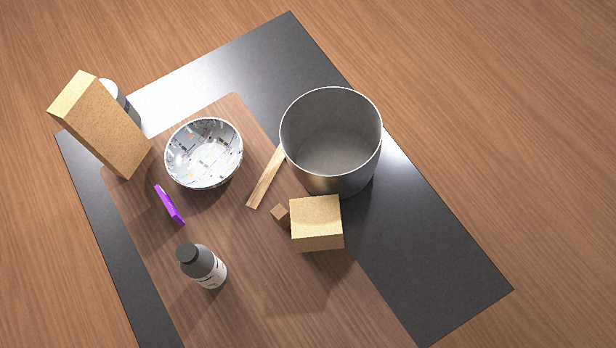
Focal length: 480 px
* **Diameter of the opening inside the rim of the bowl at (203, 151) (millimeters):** 137
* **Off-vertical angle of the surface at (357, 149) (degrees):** 90
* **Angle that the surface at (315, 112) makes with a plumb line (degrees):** 5
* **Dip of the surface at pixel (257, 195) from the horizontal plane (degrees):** 1
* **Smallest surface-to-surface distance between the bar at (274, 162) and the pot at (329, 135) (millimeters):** 18
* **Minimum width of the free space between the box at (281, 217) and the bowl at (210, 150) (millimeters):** 106
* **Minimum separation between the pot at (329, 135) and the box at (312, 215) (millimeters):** 11
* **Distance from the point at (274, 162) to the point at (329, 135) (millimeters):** 113
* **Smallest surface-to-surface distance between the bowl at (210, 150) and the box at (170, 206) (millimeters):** 25
